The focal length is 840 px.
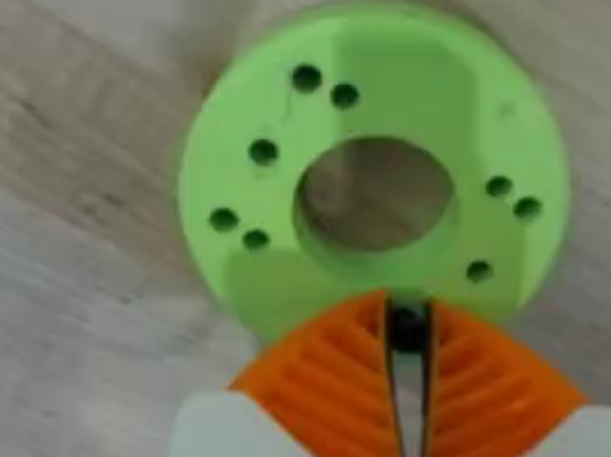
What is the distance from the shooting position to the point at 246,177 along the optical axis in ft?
0.603

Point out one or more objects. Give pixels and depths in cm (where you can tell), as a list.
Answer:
- green disc [374,183]: 20.1 cm
- small dark screw [403,332]

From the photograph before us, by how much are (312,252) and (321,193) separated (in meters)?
0.019

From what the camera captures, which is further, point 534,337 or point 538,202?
point 534,337

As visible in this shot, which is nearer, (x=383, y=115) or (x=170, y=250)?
(x=383, y=115)

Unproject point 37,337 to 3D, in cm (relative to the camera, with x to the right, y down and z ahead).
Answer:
(-7.1, 2.9, 23.2)

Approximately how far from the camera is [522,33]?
7.38 inches

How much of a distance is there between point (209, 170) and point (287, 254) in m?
0.025

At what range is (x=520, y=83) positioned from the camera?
174 mm

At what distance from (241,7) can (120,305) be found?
0.085 meters

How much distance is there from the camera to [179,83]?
0.198 meters

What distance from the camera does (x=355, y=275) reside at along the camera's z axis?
19.3 cm

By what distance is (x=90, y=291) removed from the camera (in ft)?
0.736

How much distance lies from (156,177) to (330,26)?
0.200ft

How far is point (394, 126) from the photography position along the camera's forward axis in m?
0.179

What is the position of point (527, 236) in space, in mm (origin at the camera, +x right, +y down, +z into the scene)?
(49, 2, 183)

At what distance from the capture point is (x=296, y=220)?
188 millimetres

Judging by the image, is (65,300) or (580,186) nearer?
(580,186)
